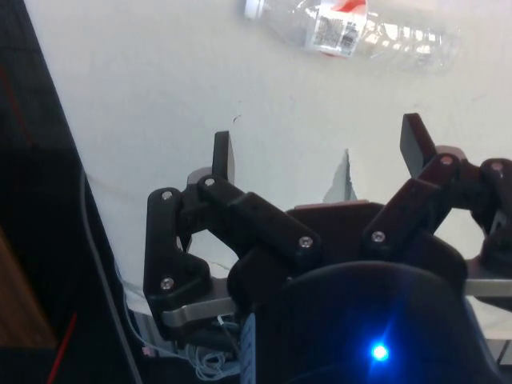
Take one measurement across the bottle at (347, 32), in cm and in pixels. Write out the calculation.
True size ≈ 19.2 cm
Endpoints: (274, 30), (458, 37)
Apparent size = √((458 - 274)² + (37 - 30)²) = 184 px
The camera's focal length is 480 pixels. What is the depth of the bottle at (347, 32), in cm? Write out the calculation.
Depth = focal length · true size / apparent size = 480 · 19.2 / 184 = 50.1 cm
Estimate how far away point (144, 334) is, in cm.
97.6
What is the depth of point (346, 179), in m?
0.69
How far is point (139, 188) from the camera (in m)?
0.73
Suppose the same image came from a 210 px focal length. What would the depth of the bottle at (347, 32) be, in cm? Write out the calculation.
Depth = focal length · true size / apparent size = 210 · 19.2 / 184 = 21.9 cm
